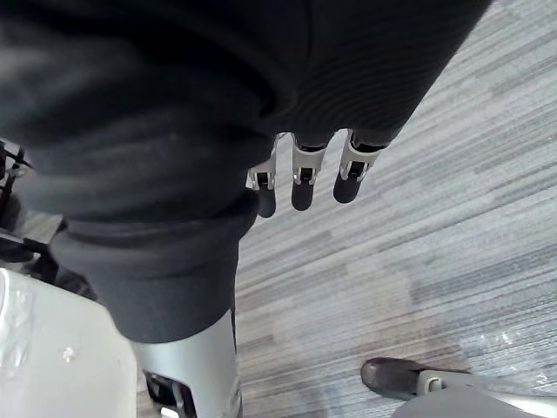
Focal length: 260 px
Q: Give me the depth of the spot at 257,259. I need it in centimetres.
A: Depth: 69.8 centimetres.
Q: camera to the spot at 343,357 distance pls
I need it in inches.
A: Roughly 20.8 inches from the viewpoint.
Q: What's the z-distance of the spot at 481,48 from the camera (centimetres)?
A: 63.0 centimetres from the camera.
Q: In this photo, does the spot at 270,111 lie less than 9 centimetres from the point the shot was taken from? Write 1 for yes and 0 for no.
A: 1
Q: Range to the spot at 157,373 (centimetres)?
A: It's roughly 7.3 centimetres from the lens.
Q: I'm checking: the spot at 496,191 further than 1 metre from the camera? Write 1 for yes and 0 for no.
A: 0
